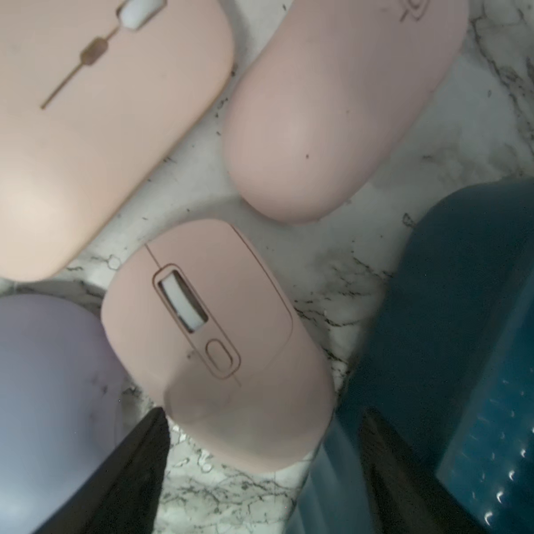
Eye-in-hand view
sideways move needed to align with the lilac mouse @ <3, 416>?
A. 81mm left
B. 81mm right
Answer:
A.
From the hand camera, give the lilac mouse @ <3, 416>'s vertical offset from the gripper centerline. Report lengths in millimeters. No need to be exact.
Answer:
8mm up
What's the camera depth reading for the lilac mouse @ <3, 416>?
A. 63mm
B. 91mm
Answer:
B.
